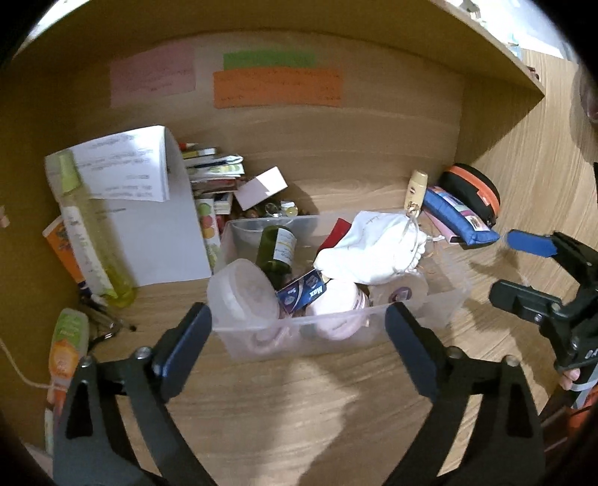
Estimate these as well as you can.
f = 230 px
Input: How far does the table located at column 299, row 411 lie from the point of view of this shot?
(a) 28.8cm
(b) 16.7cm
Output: b
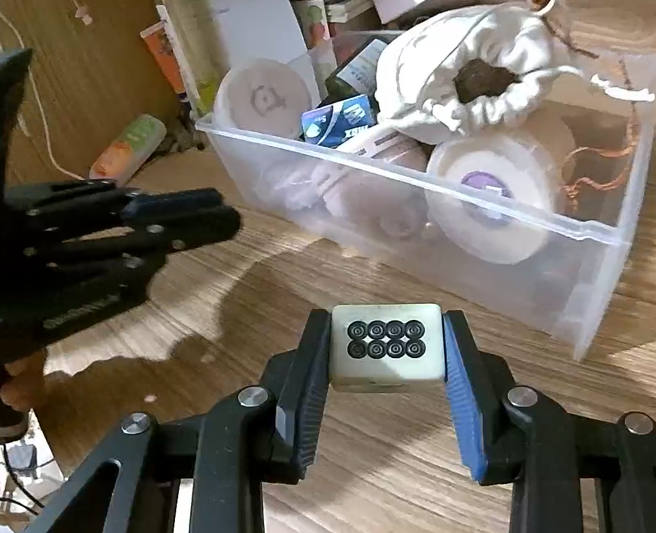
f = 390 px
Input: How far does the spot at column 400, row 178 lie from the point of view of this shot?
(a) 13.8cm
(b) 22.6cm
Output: a
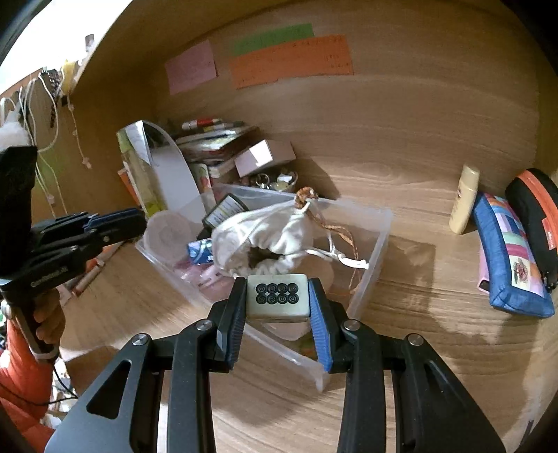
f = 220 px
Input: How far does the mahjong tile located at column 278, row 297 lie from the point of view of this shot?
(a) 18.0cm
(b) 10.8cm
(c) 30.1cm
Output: b
